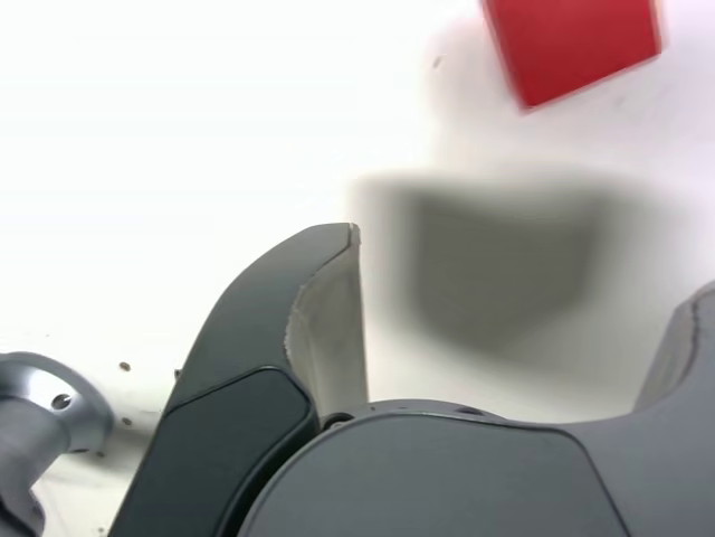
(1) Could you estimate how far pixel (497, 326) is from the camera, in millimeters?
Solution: 231mm
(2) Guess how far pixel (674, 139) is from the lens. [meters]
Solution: 0.169m
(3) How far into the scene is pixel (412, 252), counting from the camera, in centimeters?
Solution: 21.9cm
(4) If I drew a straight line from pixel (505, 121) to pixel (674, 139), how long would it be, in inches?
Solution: 2.5in
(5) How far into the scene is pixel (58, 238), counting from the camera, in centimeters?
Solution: 26.5cm
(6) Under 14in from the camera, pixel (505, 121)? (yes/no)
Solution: yes
